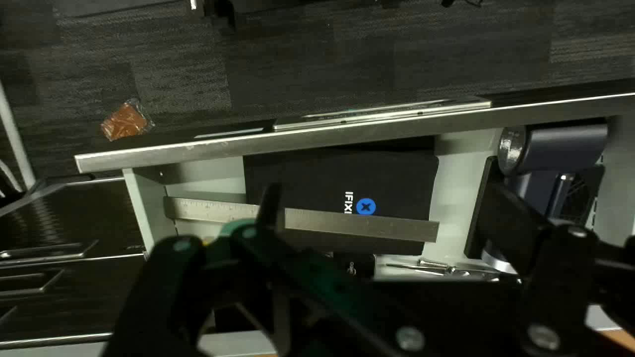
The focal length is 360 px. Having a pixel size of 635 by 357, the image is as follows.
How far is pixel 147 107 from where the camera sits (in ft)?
4.20

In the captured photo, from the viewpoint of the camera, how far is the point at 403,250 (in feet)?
1.36

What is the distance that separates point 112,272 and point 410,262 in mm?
462

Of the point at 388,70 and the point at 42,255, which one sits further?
the point at 388,70

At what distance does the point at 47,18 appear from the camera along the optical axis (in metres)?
1.21

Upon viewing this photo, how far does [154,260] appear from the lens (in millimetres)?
100

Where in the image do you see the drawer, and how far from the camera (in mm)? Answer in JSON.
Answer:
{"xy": [347, 139], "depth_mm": 339}

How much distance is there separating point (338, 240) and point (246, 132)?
0.521 feet

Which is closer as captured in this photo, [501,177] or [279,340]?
[279,340]

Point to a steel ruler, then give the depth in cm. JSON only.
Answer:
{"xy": [362, 227], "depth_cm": 40.1}

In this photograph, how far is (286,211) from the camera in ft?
1.32

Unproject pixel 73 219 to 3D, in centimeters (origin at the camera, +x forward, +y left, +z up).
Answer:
(81.2, 54.6, -9.0)

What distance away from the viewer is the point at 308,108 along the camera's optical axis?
1.27 m

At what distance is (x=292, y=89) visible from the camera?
1253 mm

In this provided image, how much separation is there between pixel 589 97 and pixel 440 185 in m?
0.16

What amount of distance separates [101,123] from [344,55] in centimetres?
89.2

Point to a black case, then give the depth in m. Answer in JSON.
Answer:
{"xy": [307, 178], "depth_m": 0.391}

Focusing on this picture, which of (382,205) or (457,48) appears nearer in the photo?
(382,205)

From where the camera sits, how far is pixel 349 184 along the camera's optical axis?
0.39 metres

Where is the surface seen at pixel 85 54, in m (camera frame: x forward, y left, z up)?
(1.235, 0.791, 0.424)
